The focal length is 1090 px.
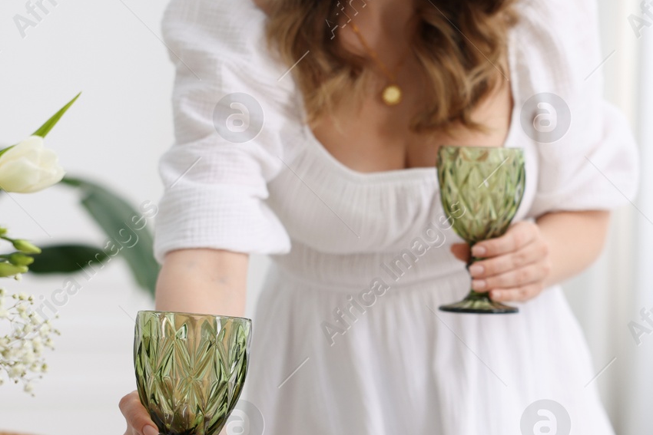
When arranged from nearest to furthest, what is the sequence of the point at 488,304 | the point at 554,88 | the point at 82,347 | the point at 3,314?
the point at 3,314 → the point at 488,304 → the point at 554,88 → the point at 82,347

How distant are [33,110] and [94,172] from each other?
0.84 ft

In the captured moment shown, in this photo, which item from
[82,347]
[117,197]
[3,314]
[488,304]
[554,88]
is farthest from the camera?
[82,347]

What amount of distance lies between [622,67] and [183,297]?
225 cm

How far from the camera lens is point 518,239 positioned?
1.40m

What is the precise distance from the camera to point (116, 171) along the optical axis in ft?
11.4

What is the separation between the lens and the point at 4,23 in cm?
333

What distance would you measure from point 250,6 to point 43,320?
0.91 m

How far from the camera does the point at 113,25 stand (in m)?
3.48

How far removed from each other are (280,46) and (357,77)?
0.44 ft

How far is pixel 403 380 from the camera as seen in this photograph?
5.35ft

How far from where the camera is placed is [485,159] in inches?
50.9

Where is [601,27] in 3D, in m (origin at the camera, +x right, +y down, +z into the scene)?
(0.83, -0.58, 3.29)

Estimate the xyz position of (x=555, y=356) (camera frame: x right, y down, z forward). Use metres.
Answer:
(0.36, 0.22, 1.71)

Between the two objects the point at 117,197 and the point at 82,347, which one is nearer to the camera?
the point at 117,197

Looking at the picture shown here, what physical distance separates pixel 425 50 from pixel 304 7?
0.20 m

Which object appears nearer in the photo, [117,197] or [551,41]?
[551,41]

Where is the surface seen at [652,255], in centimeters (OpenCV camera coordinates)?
(94, 11, 310)

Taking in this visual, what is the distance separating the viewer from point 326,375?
5.48 ft

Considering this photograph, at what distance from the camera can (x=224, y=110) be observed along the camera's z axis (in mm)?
1506

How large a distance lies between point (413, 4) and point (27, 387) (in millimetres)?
1096

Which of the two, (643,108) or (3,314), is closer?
(3,314)

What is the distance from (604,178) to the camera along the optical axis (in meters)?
1.71
